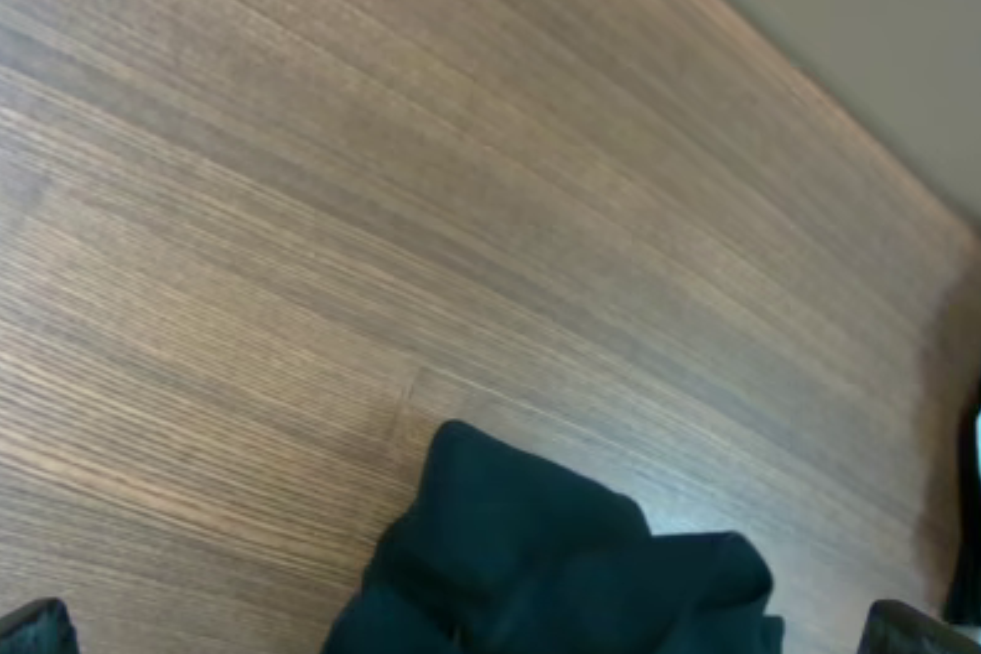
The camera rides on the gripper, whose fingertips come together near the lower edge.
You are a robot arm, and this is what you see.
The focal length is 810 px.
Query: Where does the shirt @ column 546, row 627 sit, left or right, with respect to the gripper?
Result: right
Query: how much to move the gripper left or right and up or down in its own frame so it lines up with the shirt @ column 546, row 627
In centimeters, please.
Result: 3.2 to the right; 19.2 down
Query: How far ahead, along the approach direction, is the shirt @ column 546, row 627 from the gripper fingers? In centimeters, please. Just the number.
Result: 19.6
